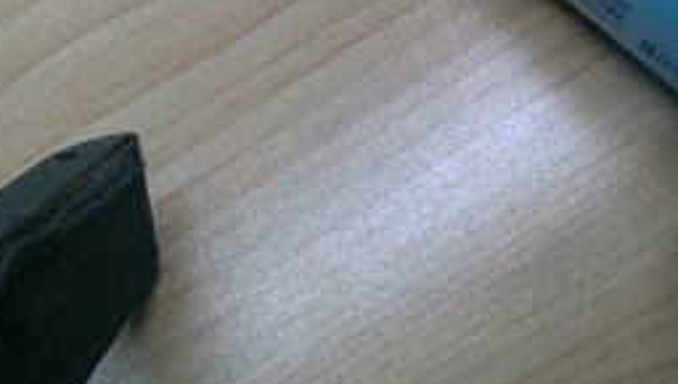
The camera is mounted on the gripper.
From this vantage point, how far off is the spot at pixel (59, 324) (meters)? 0.070 m
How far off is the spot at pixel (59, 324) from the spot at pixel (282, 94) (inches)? 2.3 in
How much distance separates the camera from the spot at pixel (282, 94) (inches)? 4.4 in
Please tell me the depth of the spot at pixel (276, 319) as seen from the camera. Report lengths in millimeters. 98 mm
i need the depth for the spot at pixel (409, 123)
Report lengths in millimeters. 109 mm
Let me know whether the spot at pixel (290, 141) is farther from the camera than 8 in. no
